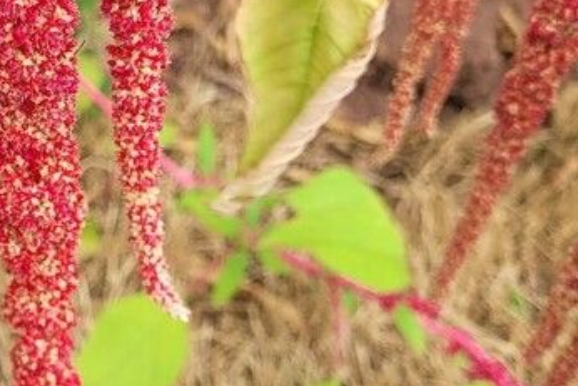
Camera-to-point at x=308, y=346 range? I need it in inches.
39.1 inches.
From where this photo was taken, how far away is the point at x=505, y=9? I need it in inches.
43.0 inches.
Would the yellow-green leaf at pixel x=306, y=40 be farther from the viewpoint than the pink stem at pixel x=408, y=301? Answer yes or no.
No.
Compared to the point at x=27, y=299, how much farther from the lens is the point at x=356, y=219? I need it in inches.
9.8 inches.
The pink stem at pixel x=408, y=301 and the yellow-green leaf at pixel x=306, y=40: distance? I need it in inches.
9.4 inches.
